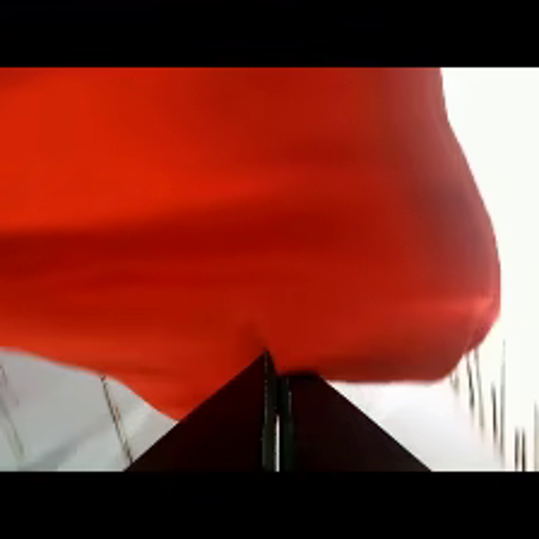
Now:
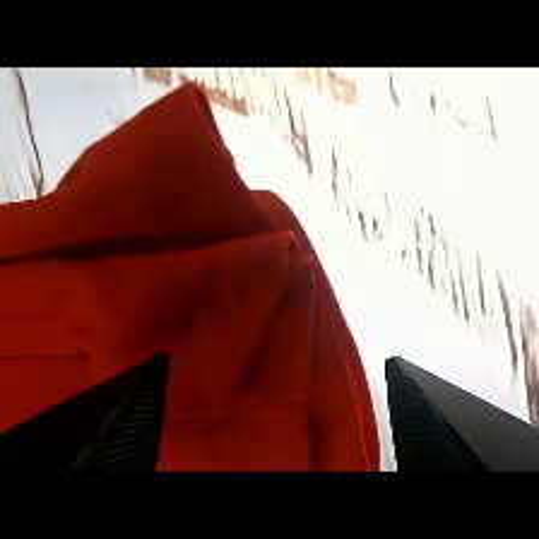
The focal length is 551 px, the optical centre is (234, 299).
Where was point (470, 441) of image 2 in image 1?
on the gripper
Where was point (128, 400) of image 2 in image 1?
on the gripper
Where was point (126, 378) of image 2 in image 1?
on the gripper
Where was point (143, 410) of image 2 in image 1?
on the gripper
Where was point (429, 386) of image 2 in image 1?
on the gripper
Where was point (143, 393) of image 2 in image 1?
on the gripper
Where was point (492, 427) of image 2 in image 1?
on the gripper
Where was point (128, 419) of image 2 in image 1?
on the gripper
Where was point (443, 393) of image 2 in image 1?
on the gripper
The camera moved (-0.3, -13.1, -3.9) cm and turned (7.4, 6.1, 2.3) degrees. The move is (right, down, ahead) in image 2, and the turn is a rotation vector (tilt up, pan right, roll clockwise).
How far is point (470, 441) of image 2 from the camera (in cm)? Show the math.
Same point in image 1: it moves with the camera, so can't triangulate
Estimated depth ~ 12.5 cm
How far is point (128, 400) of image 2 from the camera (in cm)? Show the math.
Same point in image 1: it moves with the camera, so can't triangulate
Estimated depth ~ 14.9 cm
